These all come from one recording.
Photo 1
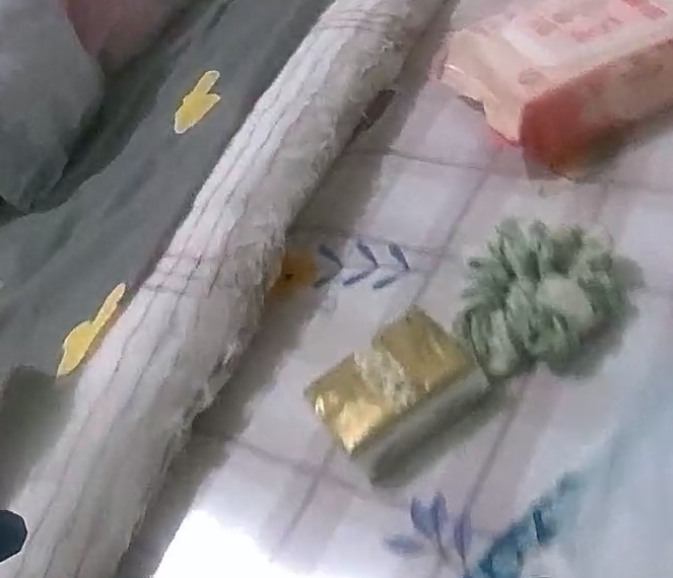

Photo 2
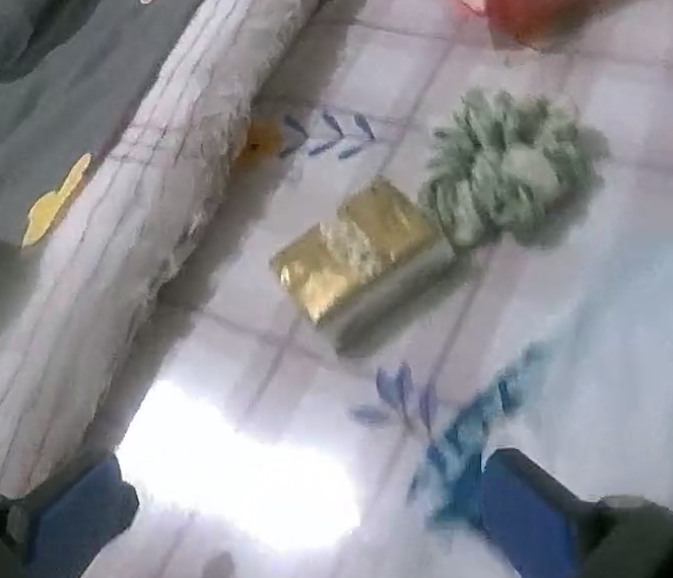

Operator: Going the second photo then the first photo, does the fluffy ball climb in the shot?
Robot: no
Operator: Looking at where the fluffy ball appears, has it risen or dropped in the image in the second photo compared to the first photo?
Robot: risen
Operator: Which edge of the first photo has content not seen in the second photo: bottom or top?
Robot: top
